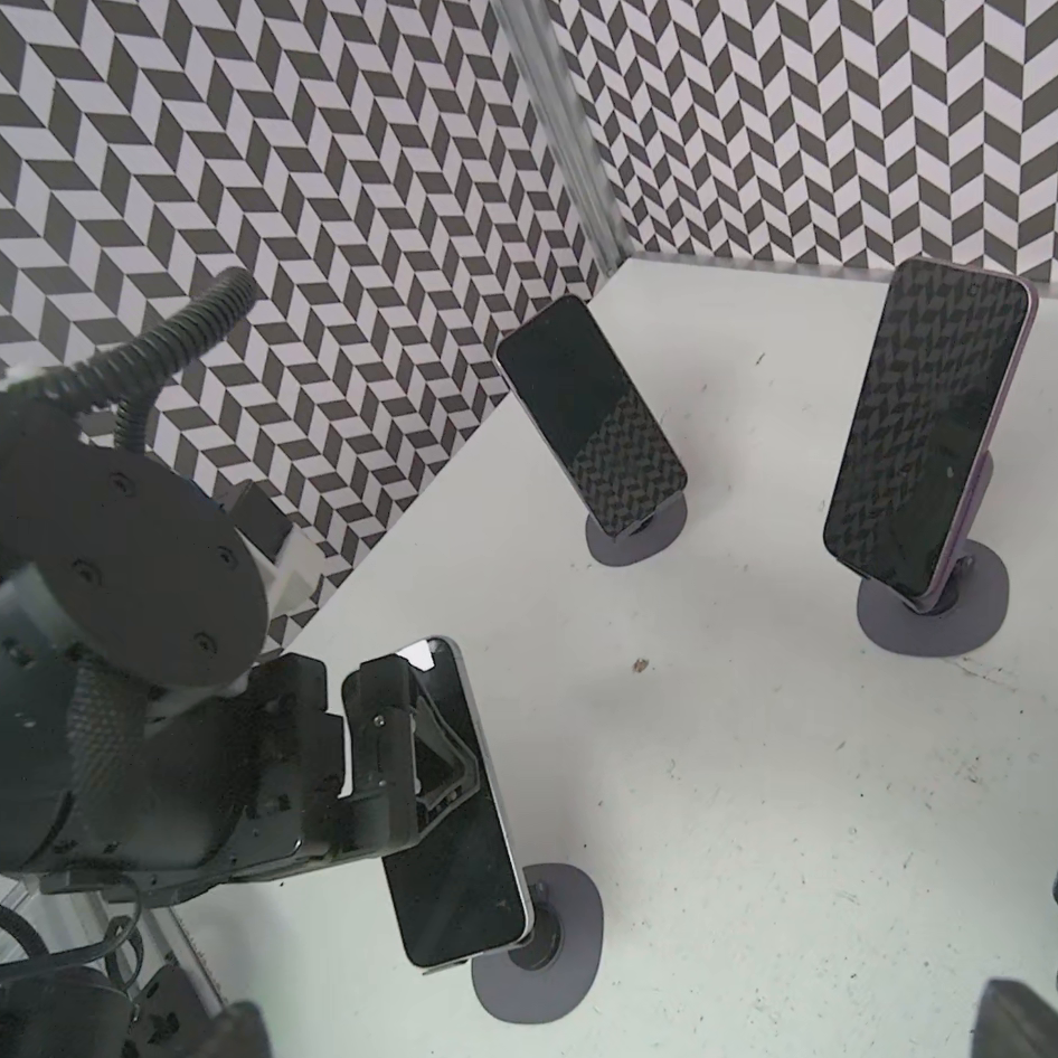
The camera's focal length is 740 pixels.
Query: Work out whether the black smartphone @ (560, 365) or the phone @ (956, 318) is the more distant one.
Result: black smartphone
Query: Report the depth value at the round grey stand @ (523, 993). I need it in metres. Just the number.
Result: 0.415
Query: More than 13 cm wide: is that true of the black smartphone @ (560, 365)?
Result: no
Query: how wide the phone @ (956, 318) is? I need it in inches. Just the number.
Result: 2.6
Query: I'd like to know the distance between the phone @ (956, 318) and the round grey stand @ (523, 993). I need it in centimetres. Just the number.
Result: 38.9
